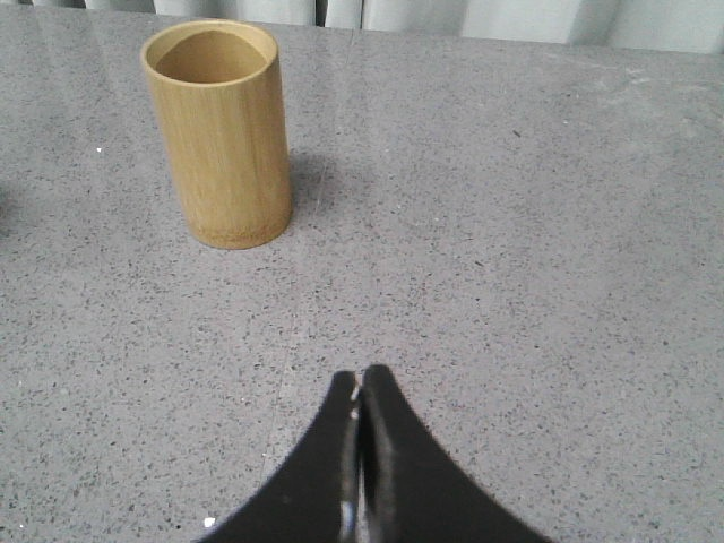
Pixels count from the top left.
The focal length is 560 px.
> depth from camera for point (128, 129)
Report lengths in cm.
I'd estimate 49.2 cm.
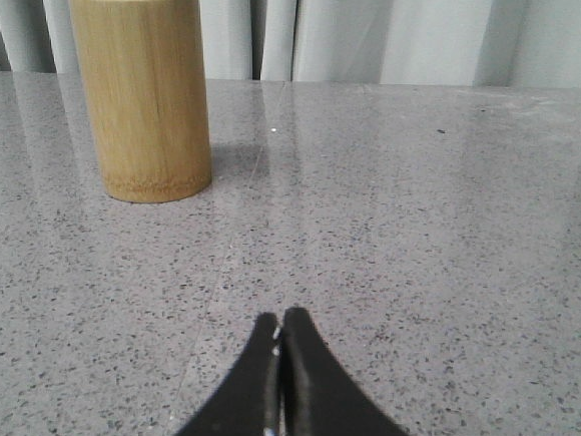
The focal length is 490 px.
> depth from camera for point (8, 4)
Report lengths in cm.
I'd estimate 64.0 cm.
